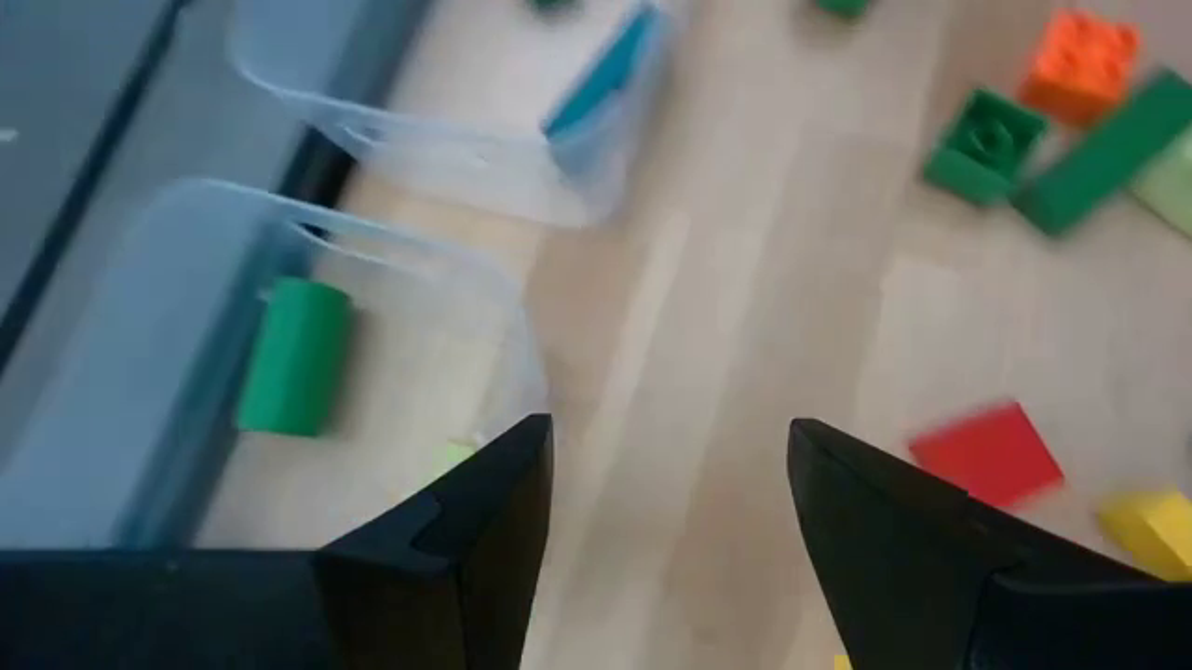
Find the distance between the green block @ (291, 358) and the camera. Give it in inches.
9.3 in.
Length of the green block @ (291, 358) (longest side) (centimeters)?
6.1 cm.
